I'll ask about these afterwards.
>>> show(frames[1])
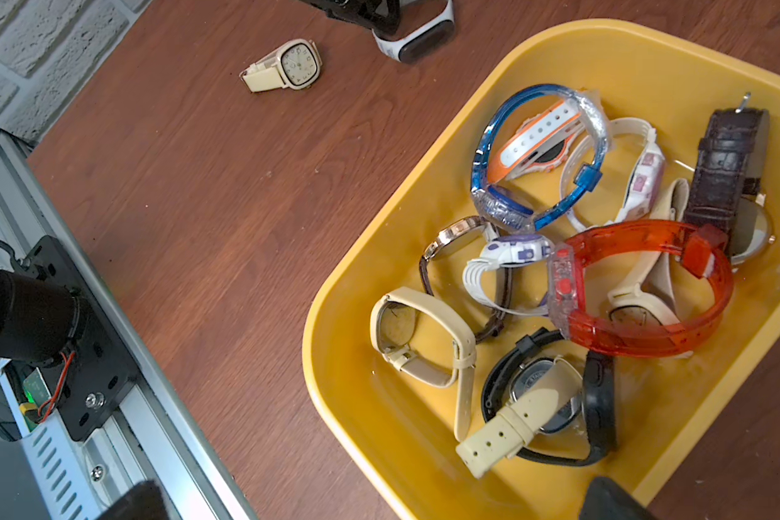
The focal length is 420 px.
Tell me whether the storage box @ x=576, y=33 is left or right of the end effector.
Right
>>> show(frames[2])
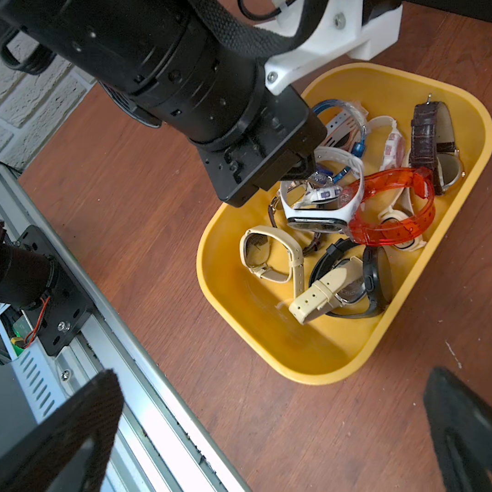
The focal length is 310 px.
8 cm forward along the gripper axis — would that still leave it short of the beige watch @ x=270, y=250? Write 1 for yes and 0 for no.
1
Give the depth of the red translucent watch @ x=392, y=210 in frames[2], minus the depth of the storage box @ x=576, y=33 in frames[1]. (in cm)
3.7 cm
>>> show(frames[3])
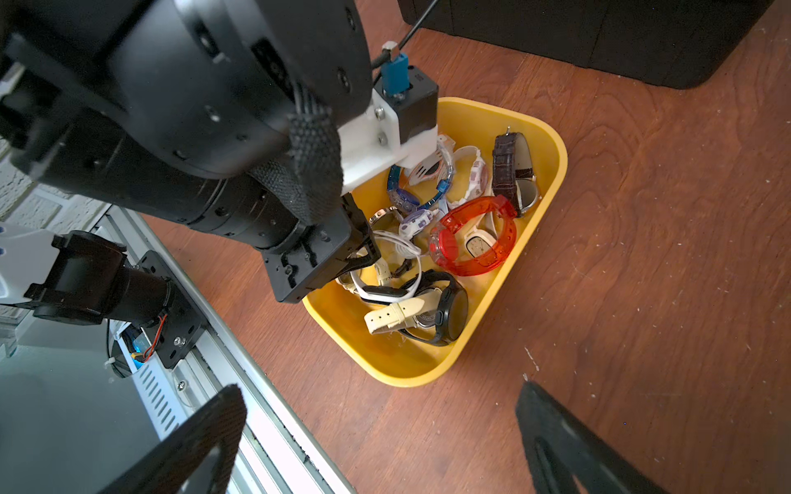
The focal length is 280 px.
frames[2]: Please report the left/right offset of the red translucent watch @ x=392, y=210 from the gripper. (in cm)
9.5 cm right
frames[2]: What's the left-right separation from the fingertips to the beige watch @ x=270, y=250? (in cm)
0.9 cm left
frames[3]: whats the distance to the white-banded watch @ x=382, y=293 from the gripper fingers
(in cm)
Around 16.1 cm
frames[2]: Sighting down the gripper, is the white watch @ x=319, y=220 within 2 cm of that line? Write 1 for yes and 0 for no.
0
